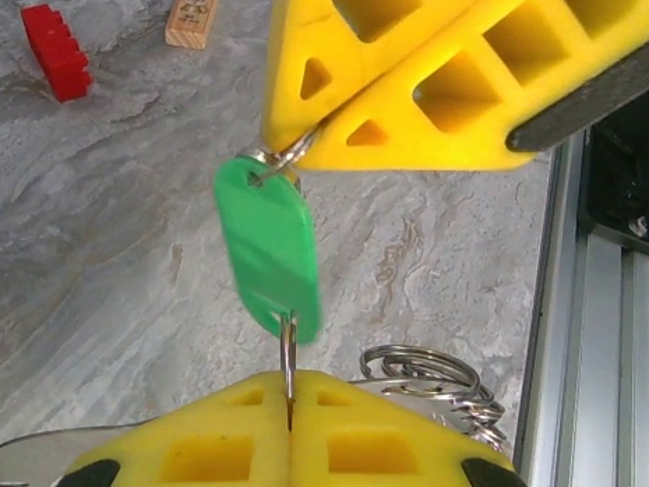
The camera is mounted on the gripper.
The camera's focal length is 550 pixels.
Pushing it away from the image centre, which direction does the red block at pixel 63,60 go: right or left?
Left.
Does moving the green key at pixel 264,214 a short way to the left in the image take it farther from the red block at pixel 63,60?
No.
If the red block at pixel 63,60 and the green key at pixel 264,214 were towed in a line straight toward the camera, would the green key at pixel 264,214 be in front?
Yes.
